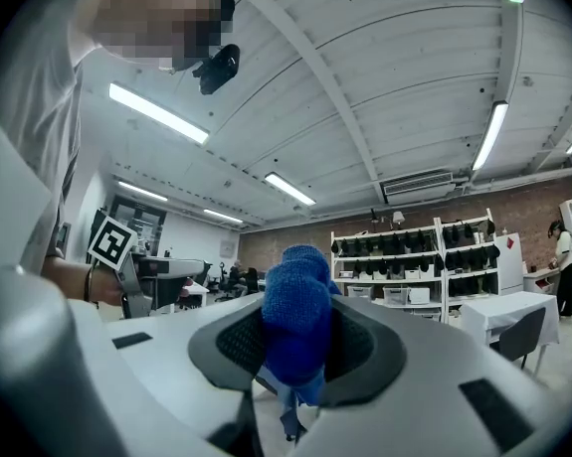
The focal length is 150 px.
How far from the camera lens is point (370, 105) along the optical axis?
1222 mm

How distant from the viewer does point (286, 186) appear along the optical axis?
93.92 inches

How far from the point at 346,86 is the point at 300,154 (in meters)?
1.205

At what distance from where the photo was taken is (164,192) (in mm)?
3360

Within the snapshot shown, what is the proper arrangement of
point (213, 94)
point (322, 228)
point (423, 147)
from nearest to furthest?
1. point (213, 94)
2. point (423, 147)
3. point (322, 228)

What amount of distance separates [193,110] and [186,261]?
7.084ft

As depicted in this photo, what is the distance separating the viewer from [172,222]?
474.8cm

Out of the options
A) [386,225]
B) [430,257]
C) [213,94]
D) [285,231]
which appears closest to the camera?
[213,94]

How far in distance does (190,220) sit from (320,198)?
4702mm

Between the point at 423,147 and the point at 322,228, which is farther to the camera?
the point at 322,228

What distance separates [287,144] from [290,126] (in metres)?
0.340

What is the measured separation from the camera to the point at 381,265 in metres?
2.333

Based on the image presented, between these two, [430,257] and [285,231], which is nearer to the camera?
[430,257]

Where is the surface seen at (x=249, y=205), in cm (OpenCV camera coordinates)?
(-110.2, -69.1, 442.4)

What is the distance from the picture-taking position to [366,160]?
187.9cm

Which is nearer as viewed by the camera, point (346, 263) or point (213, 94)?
point (213, 94)

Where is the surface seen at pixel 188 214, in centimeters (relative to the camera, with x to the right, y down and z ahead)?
(-348.2, -48.3, 492.0)

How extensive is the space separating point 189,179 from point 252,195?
1548 millimetres

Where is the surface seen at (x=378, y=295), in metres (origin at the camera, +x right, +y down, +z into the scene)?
(1.800, 1.354, 2.541)

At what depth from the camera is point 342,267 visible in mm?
3372

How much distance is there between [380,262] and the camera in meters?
2.396

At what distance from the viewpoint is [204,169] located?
2.723 meters

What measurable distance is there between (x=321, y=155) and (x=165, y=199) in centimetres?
359.3
